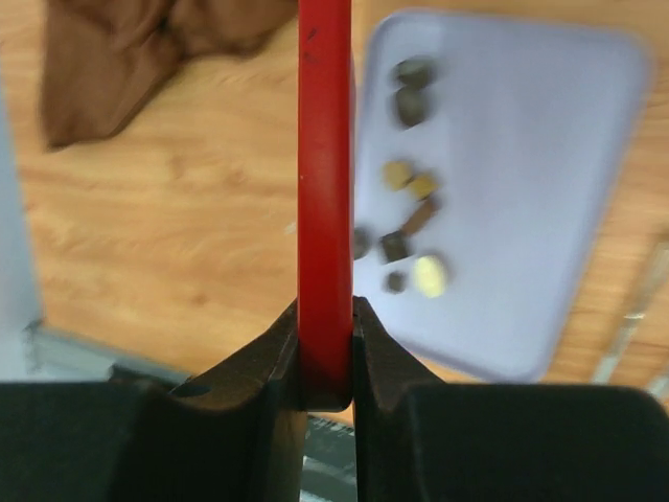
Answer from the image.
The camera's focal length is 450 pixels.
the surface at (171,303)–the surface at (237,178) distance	20.8 cm
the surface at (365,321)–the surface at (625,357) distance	36.0 cm
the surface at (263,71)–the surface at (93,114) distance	25.9 cm
